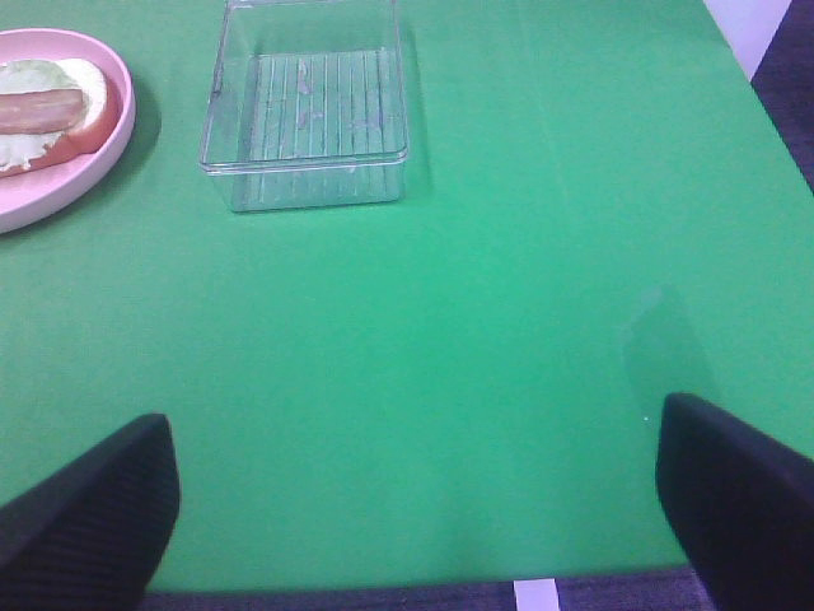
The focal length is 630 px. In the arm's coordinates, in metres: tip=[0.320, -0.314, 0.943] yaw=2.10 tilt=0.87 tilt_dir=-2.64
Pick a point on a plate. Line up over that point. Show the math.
Plate: at (32, 196)
Spot straight below the gripper: (386, 565)
Offset right in the picture ≈ -0.240 m
Offset up in the picture ≈ 0.235 m
Picture right, in the arm's axes = (cos(yaw), sin(yaw)) = (cos(2.10), sin(2.10)) = (-0.505, 0.863)
Picture up, in the arm's axes = (-sin(yaw), cos(yaw)) = (-0.863, -0.505)
Move = offset right * picture right + offset up * picture up = -0.240 * (-0.505, 0.863) + 0.235 * (-0.863, -0.505) = (-0.082, -0.326) m
Goal = tip + move = (0.320, -0.314) + (-0.082, -0.326) = (0.238, -0.640) m
Length of the move = sqrt((-0.082)^2 + (-0.326)^2) = 0.336 m
Lined up already (within 0.02 m)? 0.336 >= 0.02, so no
